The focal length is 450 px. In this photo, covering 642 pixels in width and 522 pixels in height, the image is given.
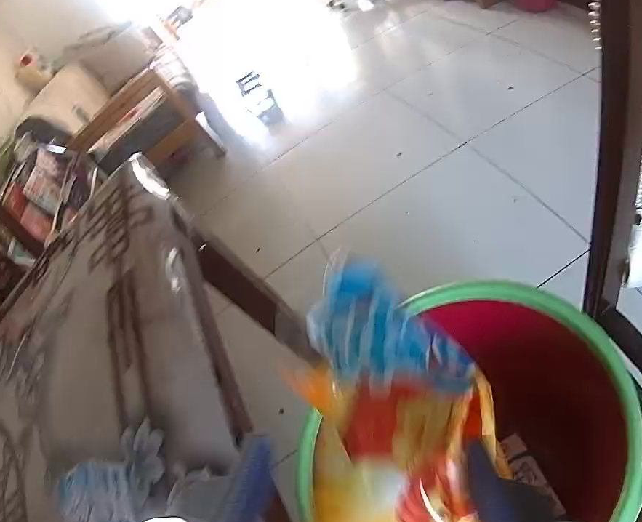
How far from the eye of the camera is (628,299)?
878 millimetres

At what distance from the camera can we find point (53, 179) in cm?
165.0

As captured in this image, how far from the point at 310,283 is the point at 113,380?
1.026 metres

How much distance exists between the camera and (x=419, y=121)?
1615 mm

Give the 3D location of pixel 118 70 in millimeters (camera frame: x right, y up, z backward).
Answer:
(-1568, 1513, -2986)

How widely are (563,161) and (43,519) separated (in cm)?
144.7

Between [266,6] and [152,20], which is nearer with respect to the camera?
[152,20]

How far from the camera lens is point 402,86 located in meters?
1.828

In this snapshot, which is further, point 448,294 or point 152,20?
point 152,20

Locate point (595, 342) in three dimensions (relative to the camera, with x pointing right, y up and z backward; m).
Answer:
(0.186, -0.049, -0.259)

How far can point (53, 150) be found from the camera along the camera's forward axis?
5.814ft

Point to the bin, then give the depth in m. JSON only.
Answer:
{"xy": [557, 390], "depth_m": 0.345}

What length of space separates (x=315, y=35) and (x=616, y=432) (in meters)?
2.945

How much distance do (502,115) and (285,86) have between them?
1.328 meters

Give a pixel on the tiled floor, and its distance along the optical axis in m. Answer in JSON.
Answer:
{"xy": [436, 137], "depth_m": 1.513}

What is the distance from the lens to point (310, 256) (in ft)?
4.745

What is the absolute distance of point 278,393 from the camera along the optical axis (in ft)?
3.850

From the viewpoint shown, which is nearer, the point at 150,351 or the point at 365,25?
the point at 150,351

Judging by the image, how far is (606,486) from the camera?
24.7cm
